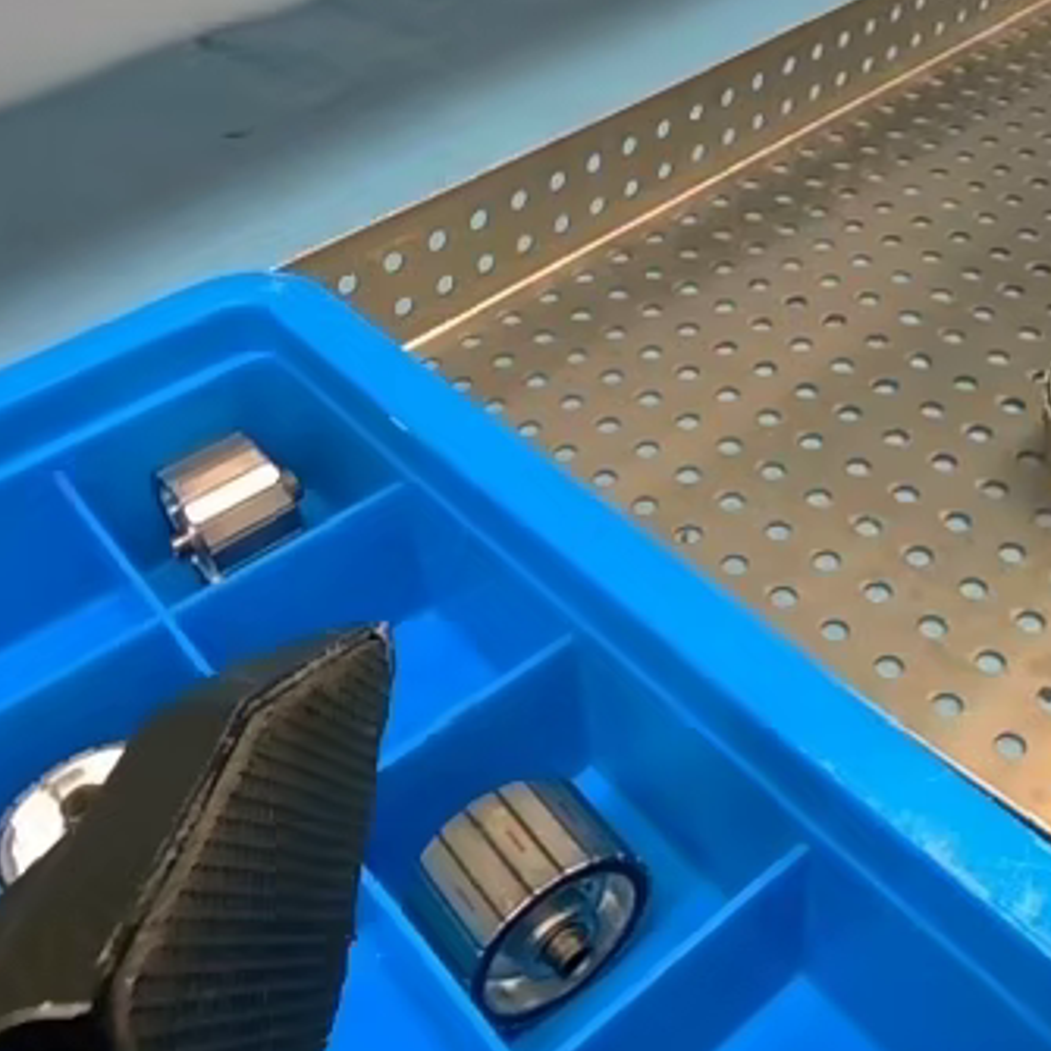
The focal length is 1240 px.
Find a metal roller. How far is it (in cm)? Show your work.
Location: (528, 895)
Edge pixels: (459, 813), (593, 974)
Apparent size = √((593 - 459)² + (974 - 813)²) = 209 px
True size ≈ 3.3 cm
Distance from the camera = focal length · true size / apparent size = 1240 · 3.3 / 209 = 19.6 cm
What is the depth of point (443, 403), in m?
0.240
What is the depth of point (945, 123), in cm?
43.8
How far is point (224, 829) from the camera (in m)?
0.072
